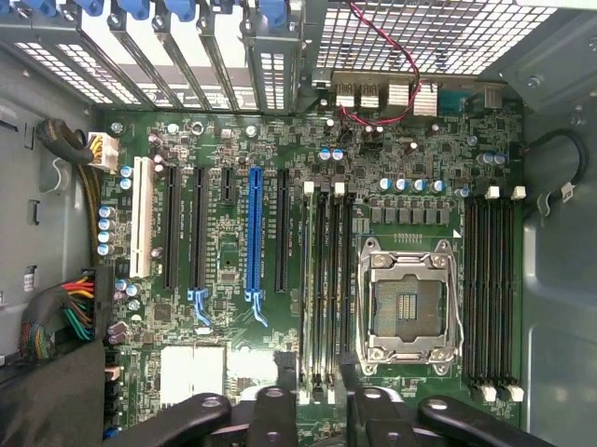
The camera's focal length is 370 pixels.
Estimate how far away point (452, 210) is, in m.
0.28
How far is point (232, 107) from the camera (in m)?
0.27
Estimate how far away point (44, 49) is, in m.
0.19
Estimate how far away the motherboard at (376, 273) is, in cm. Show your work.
Actual span ≈ 30.8 cm
Endpoints: (116, 280), (521, 270)
Span in pixels = √((521 − 116)² + (280 − 270)²) = 405 px
Distance = focal length × actual span / span in pixels = 370 × 30.8 / 405 = 28.1 cm
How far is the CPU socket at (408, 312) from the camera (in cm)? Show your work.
Actual span ≈ 8.4 cm
Endpoints: (408, 363), (410, 251)
Span in pixels = √((410 − 408)² + (363 − 251)²) = 112 px
Distance = focal length × actual span / span in pixels = 370 × 8.4 / 112 = 27.8 cm
